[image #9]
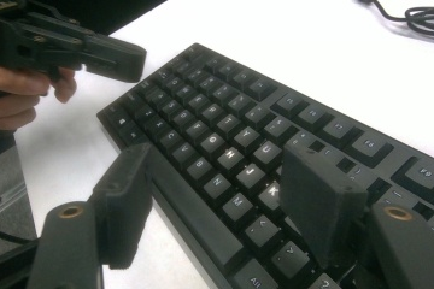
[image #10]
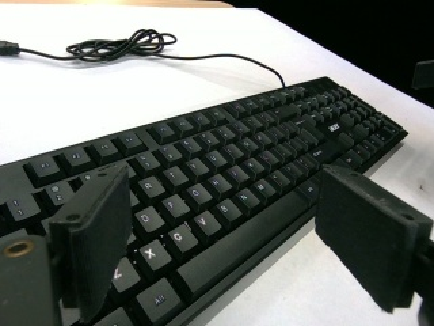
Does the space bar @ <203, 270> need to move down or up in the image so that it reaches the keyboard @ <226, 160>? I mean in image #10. Up
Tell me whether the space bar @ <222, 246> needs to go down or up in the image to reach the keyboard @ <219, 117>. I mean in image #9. Up
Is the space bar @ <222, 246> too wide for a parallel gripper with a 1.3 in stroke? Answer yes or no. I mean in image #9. No
